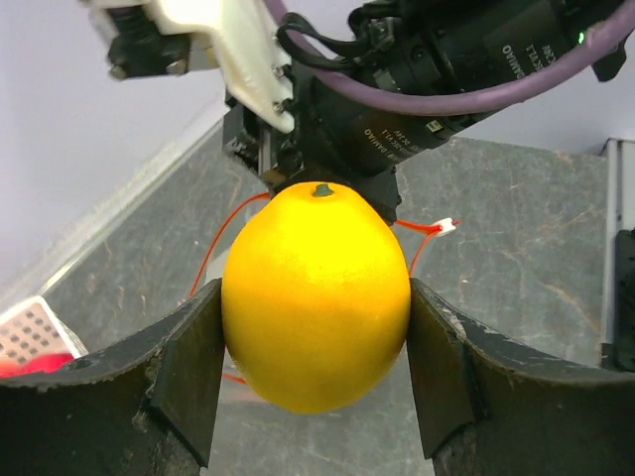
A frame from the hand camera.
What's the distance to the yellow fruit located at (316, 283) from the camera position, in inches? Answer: 4.2 in
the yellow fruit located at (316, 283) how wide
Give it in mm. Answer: 58 mm
